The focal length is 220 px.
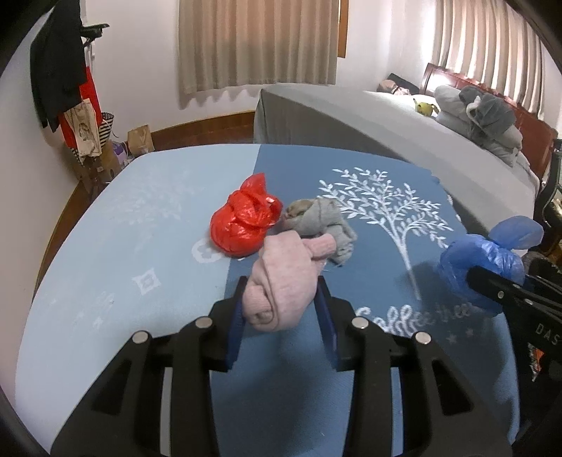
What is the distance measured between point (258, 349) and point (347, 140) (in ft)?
2.663

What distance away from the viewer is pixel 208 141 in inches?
71.44

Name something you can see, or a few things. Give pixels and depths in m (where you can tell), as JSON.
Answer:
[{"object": "rolled pink sock", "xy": [281, 281], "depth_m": 0.095}, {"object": "coat rack", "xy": [56, 63]}, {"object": "knotted grey sock", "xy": [323, 225], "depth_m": 0.184}, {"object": "blue tablecloth", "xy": [140, 246], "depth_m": 0.196}, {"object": "tied red plastic bag", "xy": [242, 225], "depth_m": 0.175}, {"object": "grey bed", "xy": [403, 127], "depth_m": 0.737}]

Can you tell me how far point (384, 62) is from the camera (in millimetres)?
1943

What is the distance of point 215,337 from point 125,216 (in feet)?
0.815

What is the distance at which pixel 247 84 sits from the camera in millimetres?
1656

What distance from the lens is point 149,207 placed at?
9.55 inches

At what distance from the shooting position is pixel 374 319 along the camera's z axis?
15.0 cm

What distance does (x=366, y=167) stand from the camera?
319mm

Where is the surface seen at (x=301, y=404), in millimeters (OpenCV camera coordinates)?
(12, 113, 106)

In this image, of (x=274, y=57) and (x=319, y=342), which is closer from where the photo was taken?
(x=319, y=342)

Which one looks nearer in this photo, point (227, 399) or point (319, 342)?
point (227, 399)

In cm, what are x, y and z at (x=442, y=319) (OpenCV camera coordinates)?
(14.5, 8.0, 14.3)

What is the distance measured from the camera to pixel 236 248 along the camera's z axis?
0.586 ft

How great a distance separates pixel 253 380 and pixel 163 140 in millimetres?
2114

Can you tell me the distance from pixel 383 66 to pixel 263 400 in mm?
3229

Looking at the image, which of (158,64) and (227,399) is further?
(158,64)

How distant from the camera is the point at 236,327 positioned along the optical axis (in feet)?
0.271
